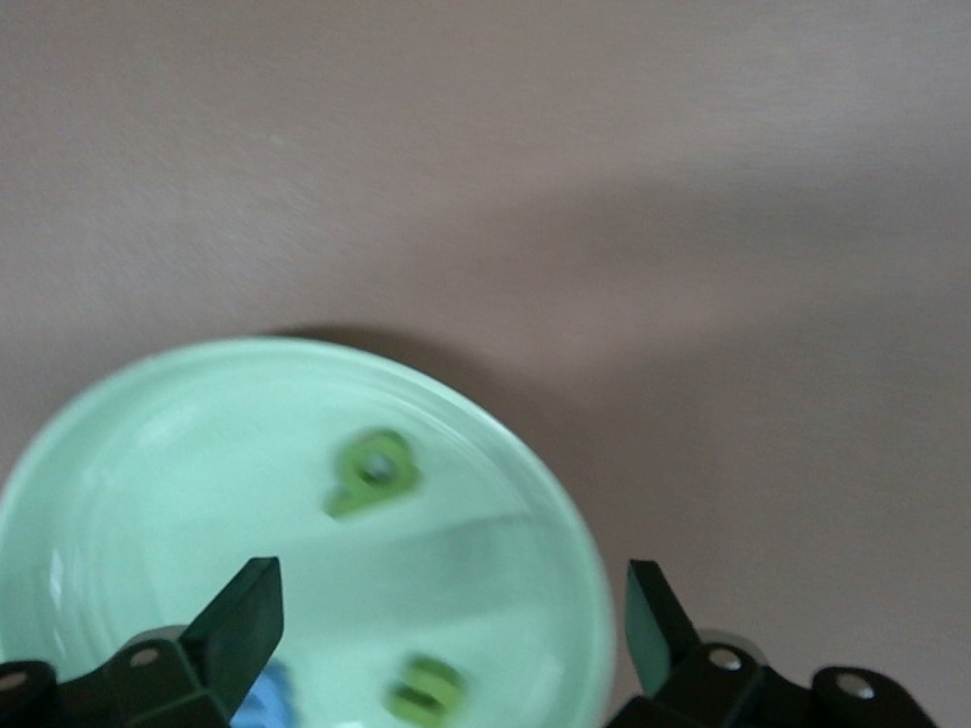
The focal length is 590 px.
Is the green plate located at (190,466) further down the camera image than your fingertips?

No

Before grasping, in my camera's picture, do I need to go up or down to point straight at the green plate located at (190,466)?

Up

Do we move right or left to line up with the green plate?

Left

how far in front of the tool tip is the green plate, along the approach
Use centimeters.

About 3.9 centimeters

